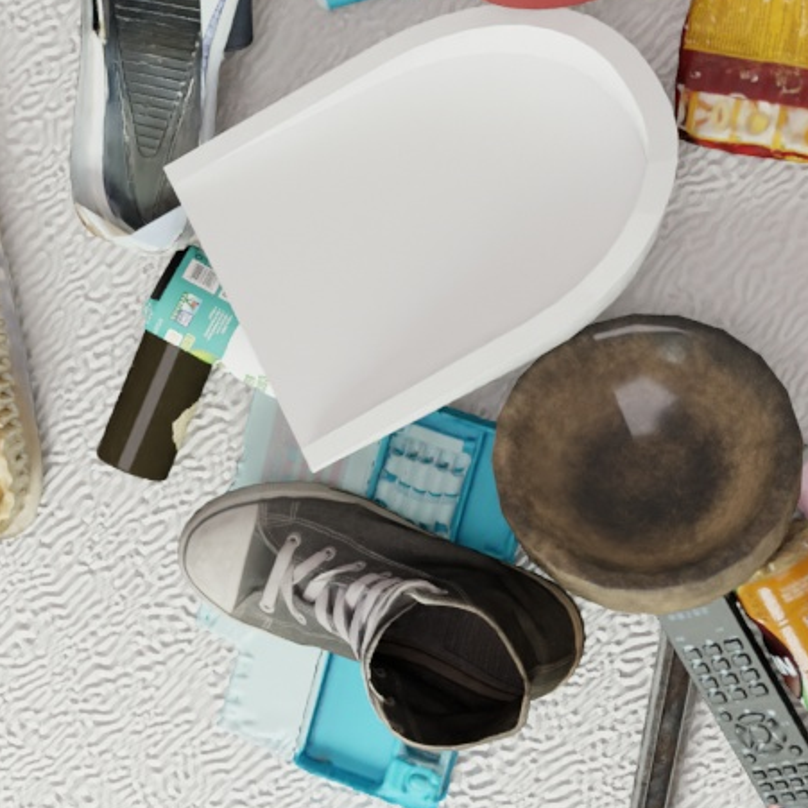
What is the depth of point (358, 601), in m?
0.83
